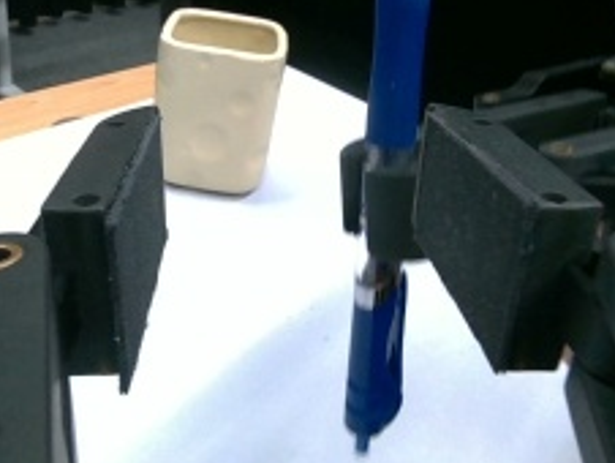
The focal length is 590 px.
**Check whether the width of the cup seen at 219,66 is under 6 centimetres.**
No

